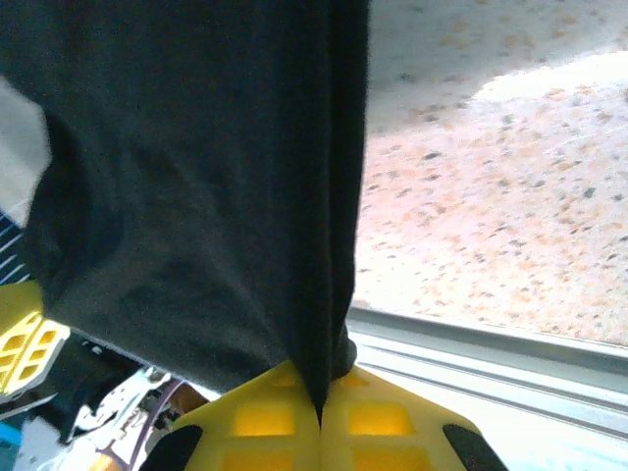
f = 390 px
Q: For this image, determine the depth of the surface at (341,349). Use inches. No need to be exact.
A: About 4 in
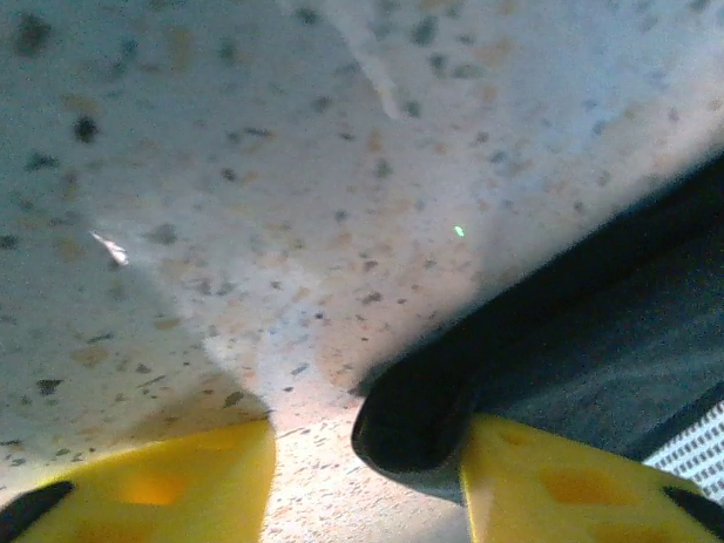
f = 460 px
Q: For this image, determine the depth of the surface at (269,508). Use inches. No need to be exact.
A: About 5 in
